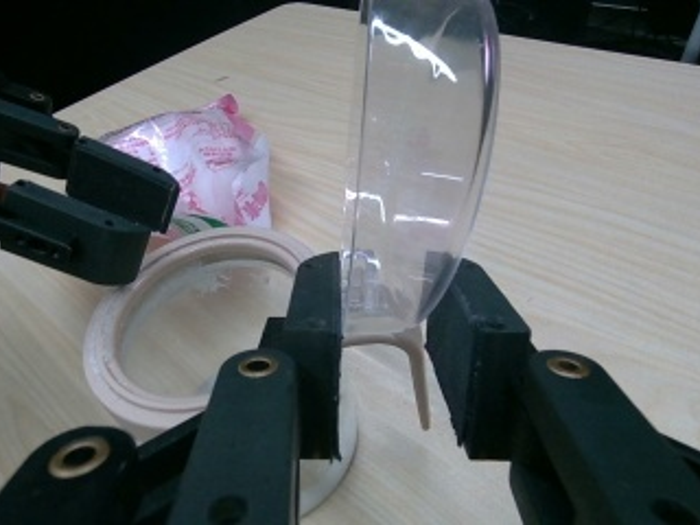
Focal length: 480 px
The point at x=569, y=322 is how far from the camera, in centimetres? 24.2 cm
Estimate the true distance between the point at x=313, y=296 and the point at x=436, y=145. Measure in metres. 0.033 m
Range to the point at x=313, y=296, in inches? 3.3 in
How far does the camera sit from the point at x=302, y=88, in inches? 18.1 in
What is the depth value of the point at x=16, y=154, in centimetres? 17.2 cm
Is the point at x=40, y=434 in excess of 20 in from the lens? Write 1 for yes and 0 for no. 0
